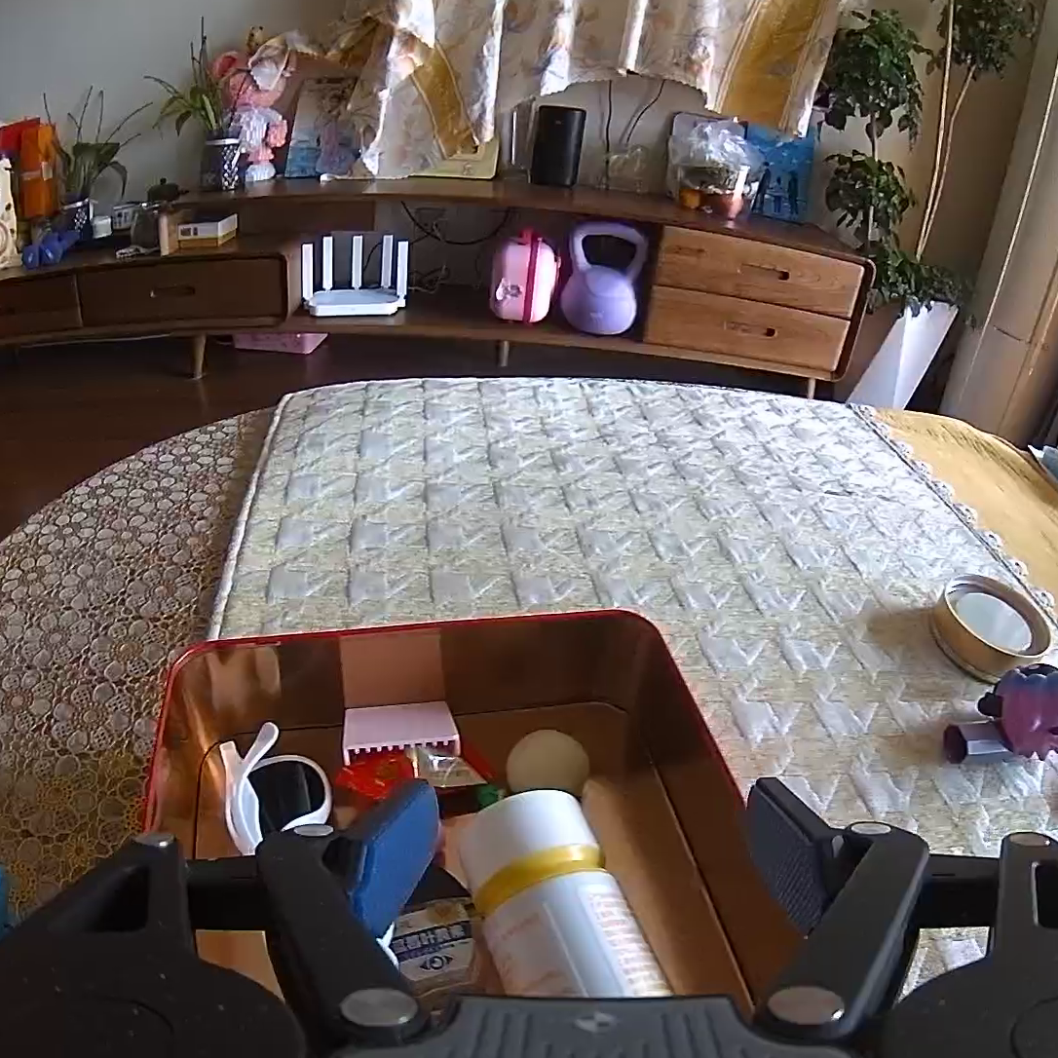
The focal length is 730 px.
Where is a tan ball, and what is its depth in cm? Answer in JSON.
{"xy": [547, 761], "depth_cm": 26.2}
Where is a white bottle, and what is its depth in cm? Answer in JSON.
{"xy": [553, 893], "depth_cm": 19.7}
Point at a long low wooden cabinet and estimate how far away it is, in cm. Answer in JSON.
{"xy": [748, 291], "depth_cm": 153.5}
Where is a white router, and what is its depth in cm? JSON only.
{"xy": [356, 281], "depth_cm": 159.5}
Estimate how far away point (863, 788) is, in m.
0.306
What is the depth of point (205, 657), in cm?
23.3
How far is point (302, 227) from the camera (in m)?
1.463
